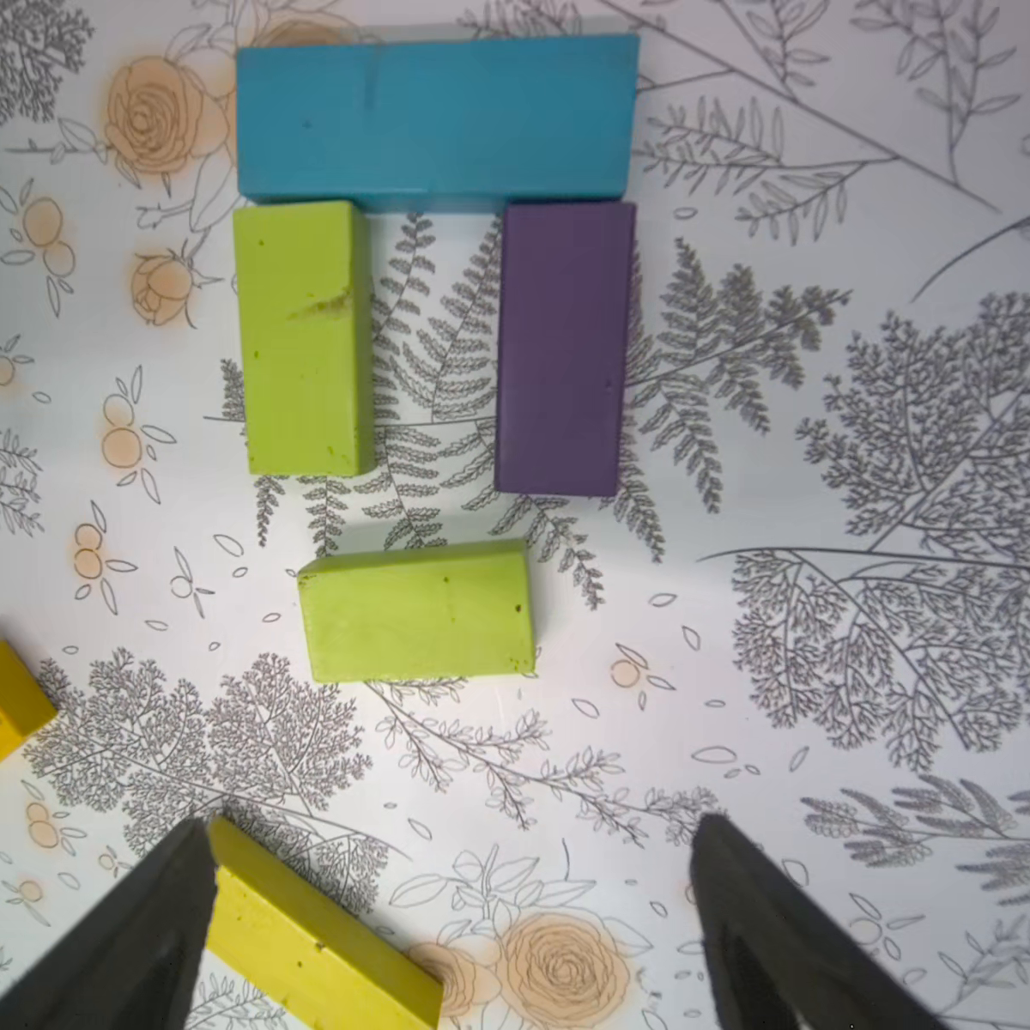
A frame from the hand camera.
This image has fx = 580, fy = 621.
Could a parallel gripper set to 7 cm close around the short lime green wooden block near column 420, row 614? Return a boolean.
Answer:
True
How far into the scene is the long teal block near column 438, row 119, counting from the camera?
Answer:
12.6 cm
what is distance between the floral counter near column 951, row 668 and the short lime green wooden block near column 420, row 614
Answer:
13.2 cm
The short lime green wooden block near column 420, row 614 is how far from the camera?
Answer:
14.7 cm
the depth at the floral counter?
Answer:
14.3 cm
